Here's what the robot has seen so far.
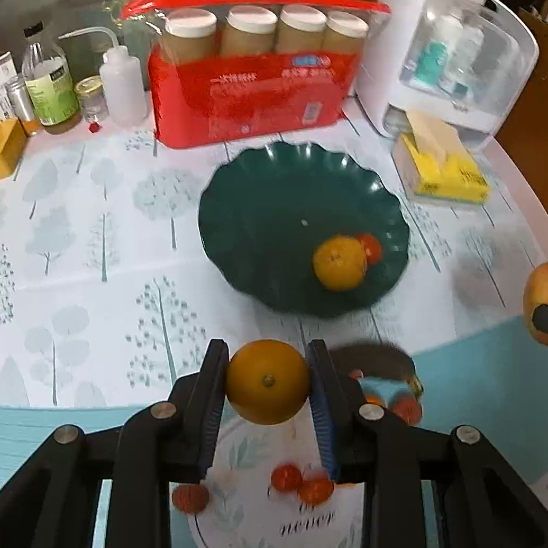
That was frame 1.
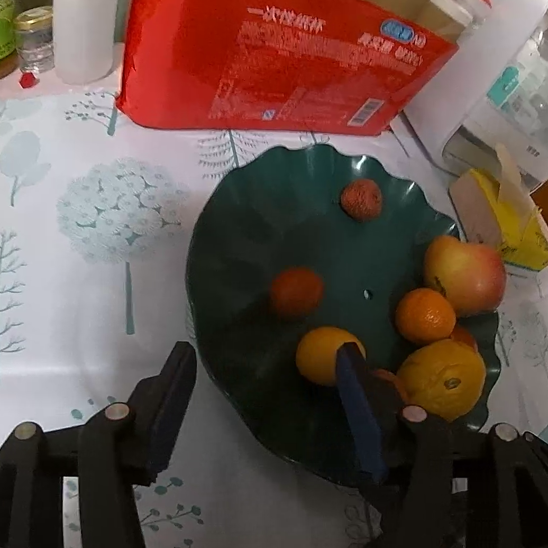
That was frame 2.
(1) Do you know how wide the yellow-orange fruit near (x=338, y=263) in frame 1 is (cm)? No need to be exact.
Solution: 5
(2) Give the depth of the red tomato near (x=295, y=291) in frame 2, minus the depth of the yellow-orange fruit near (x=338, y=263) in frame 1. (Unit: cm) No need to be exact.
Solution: -13
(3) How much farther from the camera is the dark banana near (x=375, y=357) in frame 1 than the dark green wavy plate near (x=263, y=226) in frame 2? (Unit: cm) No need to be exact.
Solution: 7
